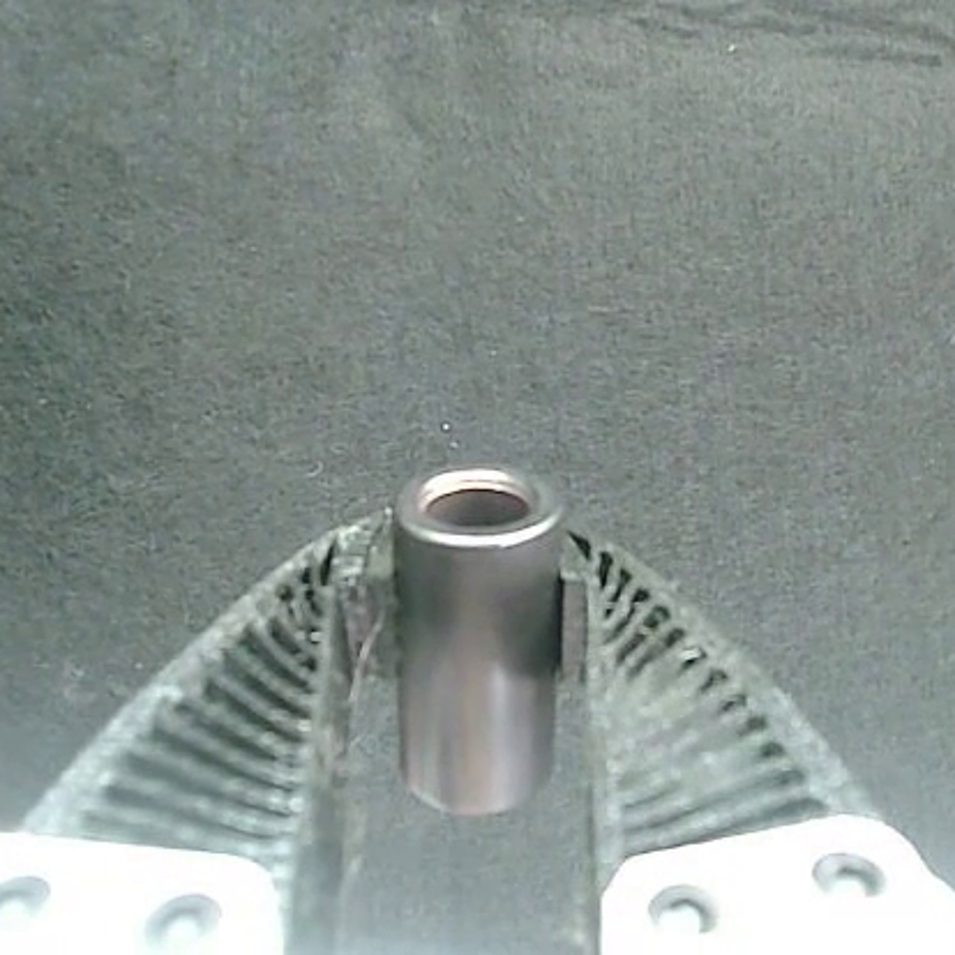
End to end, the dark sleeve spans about 1.7 inches.
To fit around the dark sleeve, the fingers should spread 0.8 inches.
